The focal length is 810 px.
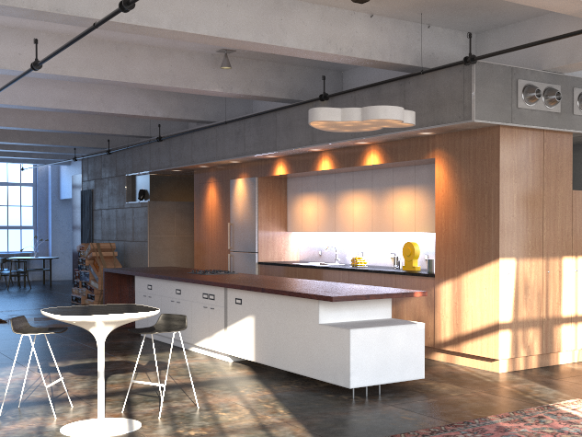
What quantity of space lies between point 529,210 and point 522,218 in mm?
135

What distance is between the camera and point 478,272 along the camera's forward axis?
8987mm

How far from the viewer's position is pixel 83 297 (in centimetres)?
1747

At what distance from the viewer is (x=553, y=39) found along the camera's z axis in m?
7.35

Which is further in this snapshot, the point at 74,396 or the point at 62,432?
the point at 74,396

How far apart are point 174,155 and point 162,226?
6.17 feet

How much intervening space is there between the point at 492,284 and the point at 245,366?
2976 mm

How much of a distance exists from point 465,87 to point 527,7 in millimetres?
1149

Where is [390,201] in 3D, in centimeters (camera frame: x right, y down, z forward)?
(139, -23, 1131)

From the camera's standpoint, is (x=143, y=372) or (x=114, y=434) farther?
(x=143, y=372)

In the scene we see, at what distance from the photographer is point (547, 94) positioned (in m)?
8.89

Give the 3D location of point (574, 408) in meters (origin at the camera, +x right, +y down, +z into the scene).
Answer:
(2.46, 1.65, 6.86)

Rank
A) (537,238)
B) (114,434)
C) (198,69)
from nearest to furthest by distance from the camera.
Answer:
(114,434) < (537,238) < (198,69)

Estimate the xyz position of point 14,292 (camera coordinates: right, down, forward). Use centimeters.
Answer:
(-692, 186, 2105)

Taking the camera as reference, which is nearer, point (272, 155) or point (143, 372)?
point (143, 372)

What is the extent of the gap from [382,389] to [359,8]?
13.3 ft

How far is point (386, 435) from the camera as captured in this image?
6.17m

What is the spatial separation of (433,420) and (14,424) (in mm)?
3419

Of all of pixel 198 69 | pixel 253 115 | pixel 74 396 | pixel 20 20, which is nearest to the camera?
pixel 74 396

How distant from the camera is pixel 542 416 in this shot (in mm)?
6630

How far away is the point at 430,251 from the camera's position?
10914 millimetres

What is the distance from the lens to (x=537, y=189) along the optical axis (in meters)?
9.02

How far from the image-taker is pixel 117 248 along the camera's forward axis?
17993 mm
